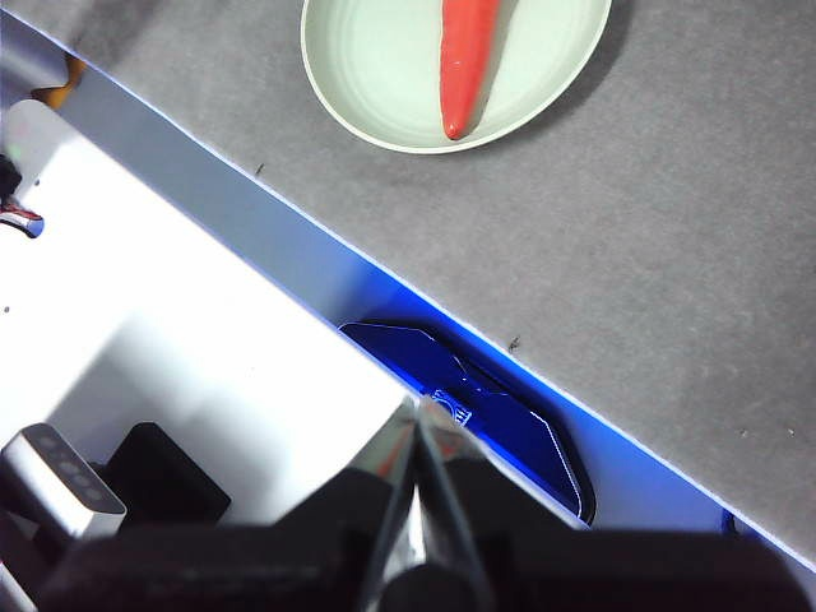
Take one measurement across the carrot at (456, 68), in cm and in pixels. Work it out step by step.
Real span ≈ 2.7 cm
Edges: (440, 68), (484, 70)
Span in pixels = √((484 - 440)² + (70 - 68)²) = 44 px
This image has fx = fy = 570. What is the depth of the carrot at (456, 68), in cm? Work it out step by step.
Distance = focal length · real span / span in pixels = 570 · 2.7 / 44 = 35.0 cm
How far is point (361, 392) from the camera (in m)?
0.36
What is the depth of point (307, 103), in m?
0.41
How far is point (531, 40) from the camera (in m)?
0.36
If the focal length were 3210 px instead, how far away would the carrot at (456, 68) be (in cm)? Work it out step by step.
Distance = focal length · real span / span in pixels = 3210 · 2.7 / 44 = 197.0 cm
